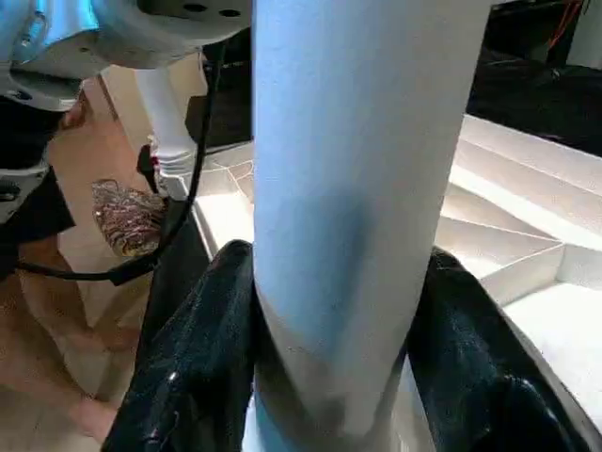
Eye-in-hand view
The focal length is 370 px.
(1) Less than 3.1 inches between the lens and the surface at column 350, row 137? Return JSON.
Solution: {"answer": true}
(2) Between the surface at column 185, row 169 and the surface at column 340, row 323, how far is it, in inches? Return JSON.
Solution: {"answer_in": 14.3}
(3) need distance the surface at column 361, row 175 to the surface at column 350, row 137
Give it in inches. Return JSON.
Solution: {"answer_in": 0.3}
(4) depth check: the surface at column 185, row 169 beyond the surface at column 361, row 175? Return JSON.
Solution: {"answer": true}
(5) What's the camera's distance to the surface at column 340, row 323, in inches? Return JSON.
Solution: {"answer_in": 3.1}
